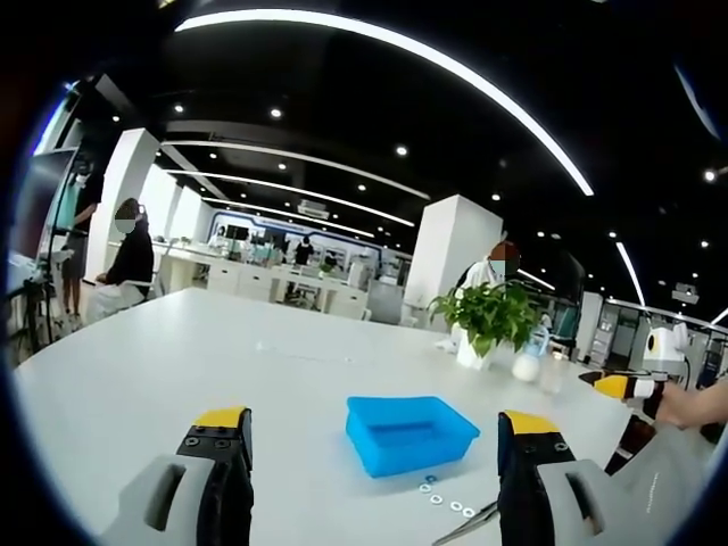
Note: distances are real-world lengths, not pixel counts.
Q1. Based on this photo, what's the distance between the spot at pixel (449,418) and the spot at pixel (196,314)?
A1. around 0.74 meters

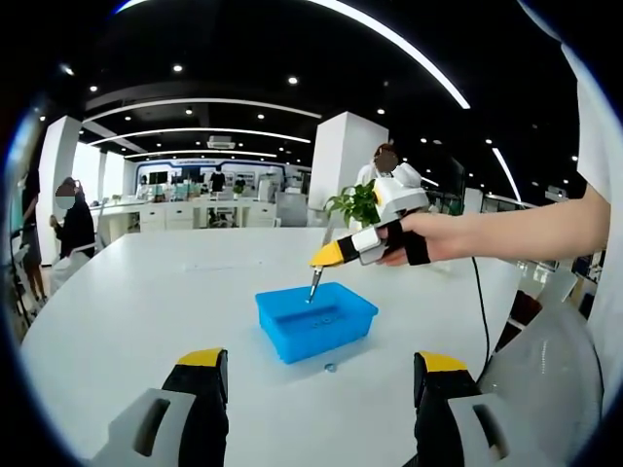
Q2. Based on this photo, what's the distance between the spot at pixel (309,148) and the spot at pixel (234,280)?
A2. around 5.21 meters

